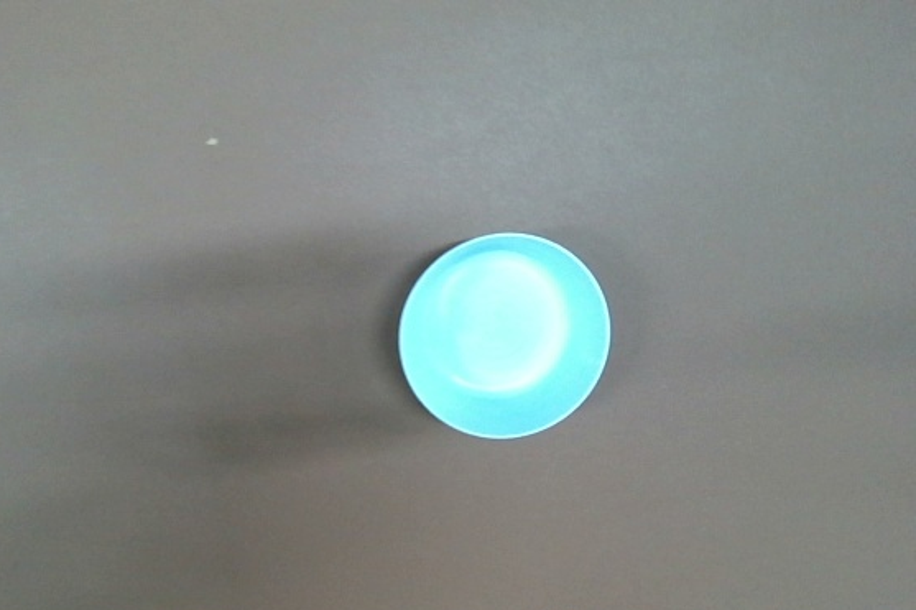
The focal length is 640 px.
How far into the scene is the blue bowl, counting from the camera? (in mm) 402 millimetres
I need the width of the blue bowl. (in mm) 123 millimetres
